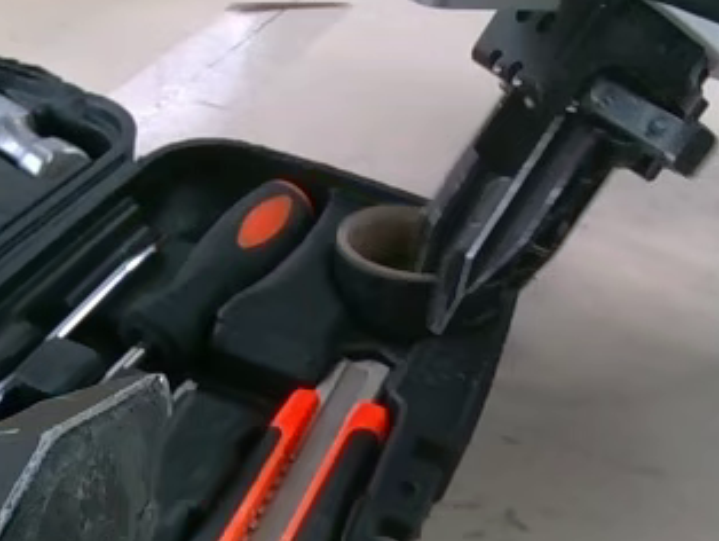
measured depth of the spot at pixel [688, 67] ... 23 cm
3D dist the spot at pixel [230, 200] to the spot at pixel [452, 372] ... 12 cm
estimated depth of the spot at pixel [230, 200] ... 33 cm
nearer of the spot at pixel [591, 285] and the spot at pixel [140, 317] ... the spot at pixel [140, 317]
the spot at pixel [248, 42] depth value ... 46 cm
